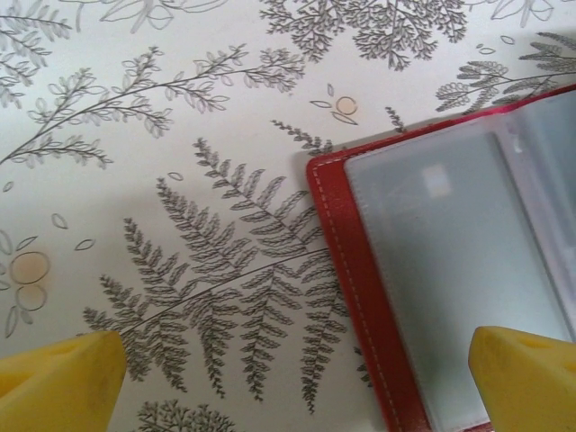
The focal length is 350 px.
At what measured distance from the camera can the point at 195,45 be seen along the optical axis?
0.132m

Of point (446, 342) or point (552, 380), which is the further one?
point (446, 342)

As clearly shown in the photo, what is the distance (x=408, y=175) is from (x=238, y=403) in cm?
9.8

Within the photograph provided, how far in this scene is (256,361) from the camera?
0.119 metres

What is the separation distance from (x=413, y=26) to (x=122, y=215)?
0.432 feet

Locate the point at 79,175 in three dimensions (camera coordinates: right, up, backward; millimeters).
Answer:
(-75, 14, -124)

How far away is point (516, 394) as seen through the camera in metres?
0.076

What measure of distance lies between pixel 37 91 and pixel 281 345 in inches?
4.99

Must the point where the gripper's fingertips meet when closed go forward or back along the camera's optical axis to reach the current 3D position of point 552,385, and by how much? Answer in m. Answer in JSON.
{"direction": "back", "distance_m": 0.028}

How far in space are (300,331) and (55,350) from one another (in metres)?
0.071

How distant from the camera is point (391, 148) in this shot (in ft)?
0.417

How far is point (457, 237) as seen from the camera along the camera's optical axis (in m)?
0.123

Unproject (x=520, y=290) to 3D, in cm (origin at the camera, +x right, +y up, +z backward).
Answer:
(8.0, -2.6, -12.1)

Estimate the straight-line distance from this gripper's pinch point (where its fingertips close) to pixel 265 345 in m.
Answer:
0.029

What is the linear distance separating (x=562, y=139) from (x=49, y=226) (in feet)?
0.624

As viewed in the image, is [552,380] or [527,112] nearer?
[552,380]

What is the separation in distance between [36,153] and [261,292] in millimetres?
94

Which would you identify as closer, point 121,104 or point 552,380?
point 552,380

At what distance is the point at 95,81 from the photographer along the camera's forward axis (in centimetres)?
12.8

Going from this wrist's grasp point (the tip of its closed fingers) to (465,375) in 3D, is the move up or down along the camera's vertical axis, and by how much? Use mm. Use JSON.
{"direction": "down", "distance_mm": 19}

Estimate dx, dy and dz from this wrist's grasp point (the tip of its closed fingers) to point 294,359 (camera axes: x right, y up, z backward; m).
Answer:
(-0.001, -0.014, -0.026)

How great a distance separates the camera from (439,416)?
4.54 inches

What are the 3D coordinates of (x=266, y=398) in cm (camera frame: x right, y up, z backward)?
(-0.8, -6.1, -11.7)

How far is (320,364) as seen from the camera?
0.120 meters

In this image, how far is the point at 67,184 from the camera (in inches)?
4.84
